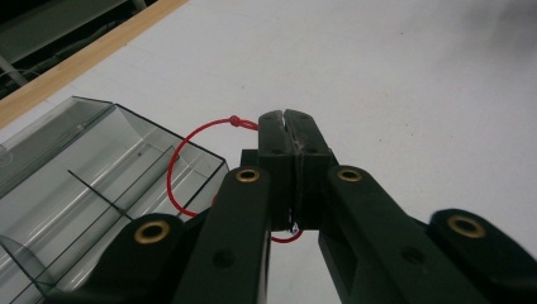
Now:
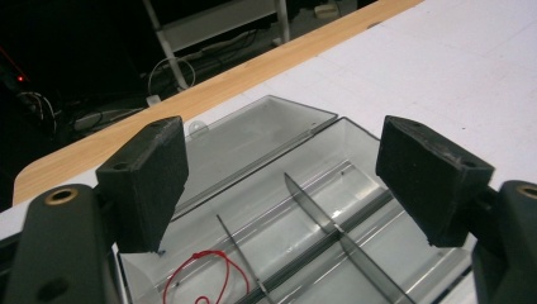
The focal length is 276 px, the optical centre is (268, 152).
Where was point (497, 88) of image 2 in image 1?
[271, 46]
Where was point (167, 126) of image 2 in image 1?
on the gripper
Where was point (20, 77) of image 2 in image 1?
out of view
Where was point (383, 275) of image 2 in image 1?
hidden
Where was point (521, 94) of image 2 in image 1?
[287, 49]
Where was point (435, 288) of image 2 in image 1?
hidden
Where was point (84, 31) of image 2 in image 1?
out of view
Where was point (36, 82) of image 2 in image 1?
out of view
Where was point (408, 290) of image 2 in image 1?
hidden
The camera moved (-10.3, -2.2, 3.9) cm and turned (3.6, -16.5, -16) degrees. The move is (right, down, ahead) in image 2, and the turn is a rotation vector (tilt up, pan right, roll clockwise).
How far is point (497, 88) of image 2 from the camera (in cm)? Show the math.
In image 1: (271, 46)
Lens distortion: small
With the camera's turn undone = (271, 46) rotated by (-3.6, 16.5, 16) degrees = (380, 76)
Shift in x = 380 − 497 = -117 px
Pixels from centre = 380 − 268 = 112 px
Depth = (focal length × move right − pixels from centre × move ahead) / shift = (276 × (-10.3) − 112 × 3.9) / (-117) = (-2842.8 − 436.8) / (-117) = -3279.6 / (-117) = 28.0 cm
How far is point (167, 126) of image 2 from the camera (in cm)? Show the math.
In image 1: it moves with the camera, so can't triangulate
Depth by eye ≈ 9.8 cm
